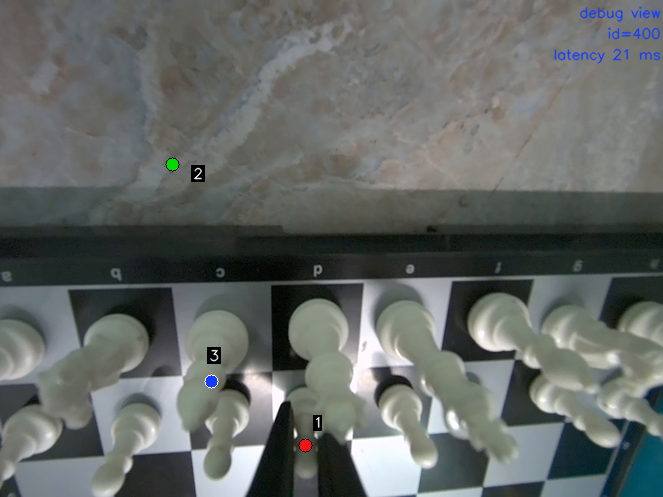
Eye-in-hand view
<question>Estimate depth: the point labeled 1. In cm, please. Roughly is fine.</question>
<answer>8 cm</answer>
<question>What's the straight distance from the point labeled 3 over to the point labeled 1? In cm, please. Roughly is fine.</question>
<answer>3 cm</answer>
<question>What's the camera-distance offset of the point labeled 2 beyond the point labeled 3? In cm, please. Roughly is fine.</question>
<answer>2 cm</answer>
